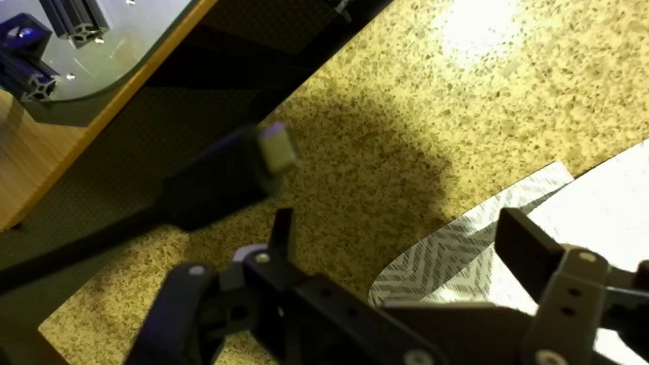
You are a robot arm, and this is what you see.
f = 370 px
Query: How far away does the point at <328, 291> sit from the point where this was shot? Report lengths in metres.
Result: Roughly 0.092 m from the viewpoint.
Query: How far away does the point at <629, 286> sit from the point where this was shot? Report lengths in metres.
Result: Roughly 0.111 m from the viewpoint.
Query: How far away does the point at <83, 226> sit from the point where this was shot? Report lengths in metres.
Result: Roughly 1.456 m from the viewpoint.
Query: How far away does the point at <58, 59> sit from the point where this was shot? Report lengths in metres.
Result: Roughly 0.294 m from the viewpoint.
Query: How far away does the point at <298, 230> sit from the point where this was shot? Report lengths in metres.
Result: Roughly 0.312 m from the viewpoint.
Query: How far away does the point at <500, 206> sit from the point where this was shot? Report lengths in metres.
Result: Roughly 0.276 m from the viewpoint.
